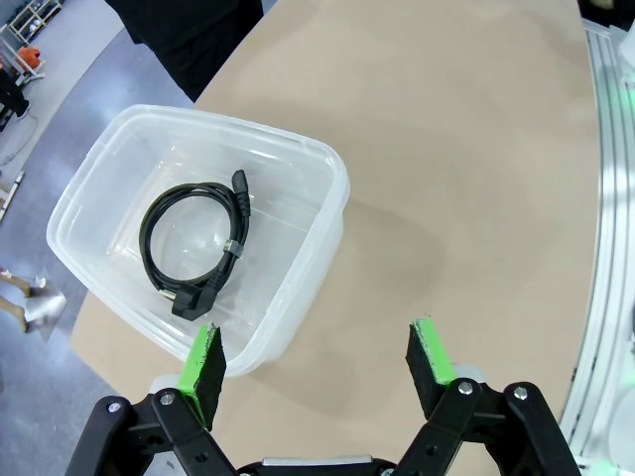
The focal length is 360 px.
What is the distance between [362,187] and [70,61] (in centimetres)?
380.8

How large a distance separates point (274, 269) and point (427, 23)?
467 mm

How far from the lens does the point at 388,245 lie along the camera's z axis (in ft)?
1.23

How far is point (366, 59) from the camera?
48.7cm

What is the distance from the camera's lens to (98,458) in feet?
0.21

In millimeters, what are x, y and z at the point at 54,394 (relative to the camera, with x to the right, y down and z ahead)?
(-1381, 789, 1414)

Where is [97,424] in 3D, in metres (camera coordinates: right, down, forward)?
(-0.059, 0.049, 0.076)

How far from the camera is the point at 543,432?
0.235 ft

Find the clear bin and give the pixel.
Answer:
[317,188]

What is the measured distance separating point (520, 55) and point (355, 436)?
561 mm

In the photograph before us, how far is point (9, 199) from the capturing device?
2.13 meters

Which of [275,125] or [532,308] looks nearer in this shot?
[532,308]

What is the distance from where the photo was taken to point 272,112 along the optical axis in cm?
48.5

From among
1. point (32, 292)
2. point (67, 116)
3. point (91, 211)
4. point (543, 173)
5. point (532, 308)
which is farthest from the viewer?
point (67, 116)

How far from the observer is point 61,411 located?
1371mm

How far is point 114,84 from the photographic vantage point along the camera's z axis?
224.3 cm

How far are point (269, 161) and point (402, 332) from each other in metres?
0.21

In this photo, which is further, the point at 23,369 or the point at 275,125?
the point at 23,369
